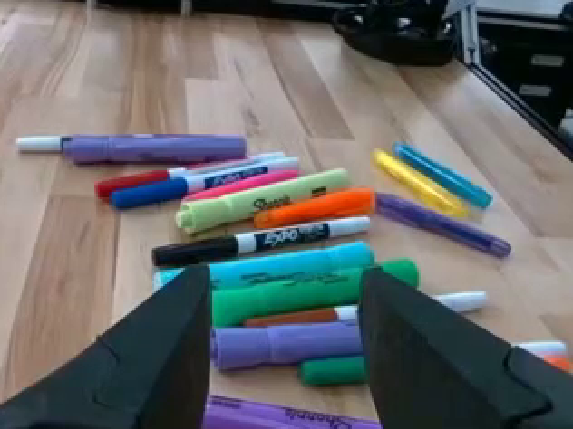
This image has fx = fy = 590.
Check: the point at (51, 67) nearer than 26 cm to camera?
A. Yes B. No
B. No
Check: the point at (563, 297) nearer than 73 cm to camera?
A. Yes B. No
A. Yes
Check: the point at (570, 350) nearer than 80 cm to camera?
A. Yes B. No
A. Yes
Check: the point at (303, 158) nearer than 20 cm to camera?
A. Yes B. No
B. No
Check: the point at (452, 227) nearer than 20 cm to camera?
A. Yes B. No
B. No
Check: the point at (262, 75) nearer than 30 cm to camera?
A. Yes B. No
B. No
